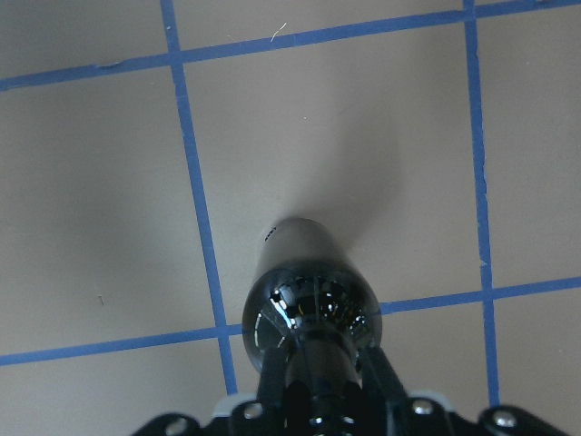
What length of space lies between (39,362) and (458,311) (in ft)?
1.271

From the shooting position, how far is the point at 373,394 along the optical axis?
13.2 cm

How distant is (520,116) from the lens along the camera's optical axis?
1.150 feet

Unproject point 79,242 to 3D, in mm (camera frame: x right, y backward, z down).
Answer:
(-190, -368, 24)

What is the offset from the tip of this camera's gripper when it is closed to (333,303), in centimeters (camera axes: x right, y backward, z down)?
(0.6, -3.0, -2.0)

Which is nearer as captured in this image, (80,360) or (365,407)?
(365,407)

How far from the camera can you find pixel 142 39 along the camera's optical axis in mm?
341

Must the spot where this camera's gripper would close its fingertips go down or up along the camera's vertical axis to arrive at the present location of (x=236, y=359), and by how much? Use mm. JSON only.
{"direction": "down", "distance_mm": 72}

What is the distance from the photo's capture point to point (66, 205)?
0.363m

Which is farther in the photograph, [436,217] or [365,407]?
[436,217]

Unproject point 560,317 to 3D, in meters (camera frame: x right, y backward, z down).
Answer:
(0.240, -0.379, 0.093)

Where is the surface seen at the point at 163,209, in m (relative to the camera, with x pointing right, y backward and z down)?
(-0.114, -0.363, -0.005)

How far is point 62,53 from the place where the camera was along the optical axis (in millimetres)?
342

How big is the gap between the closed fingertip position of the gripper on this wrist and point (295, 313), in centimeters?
3.3

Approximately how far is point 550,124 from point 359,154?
0.531 ft

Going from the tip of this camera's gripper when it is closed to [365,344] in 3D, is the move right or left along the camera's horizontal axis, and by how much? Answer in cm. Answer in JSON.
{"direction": "right", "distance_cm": 2.1}

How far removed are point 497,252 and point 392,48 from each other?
0.197 meters

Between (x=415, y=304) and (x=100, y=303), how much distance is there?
283 mm

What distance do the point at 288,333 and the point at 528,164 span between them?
28.5 cm

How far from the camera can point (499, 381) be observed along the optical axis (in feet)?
1.276

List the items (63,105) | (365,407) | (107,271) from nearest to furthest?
1. (365,407)
2. (63,105)
3. (107,271)

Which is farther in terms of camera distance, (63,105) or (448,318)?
(448,318)

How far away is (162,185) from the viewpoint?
36.0cm

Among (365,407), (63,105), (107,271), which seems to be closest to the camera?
(365,407)

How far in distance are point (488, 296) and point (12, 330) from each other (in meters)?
0.433

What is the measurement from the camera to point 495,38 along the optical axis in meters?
0.341

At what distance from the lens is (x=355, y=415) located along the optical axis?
0.123m
